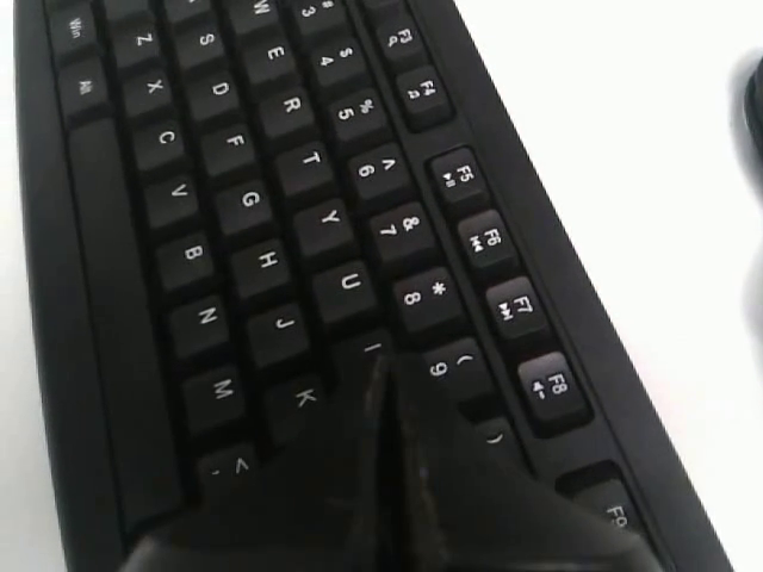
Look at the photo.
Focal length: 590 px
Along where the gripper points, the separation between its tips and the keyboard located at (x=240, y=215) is 5 centimeters.
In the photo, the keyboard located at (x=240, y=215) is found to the left of the gripper.
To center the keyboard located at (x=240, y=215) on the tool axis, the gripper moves 4 centimeters to the left and 3 centimeters up.
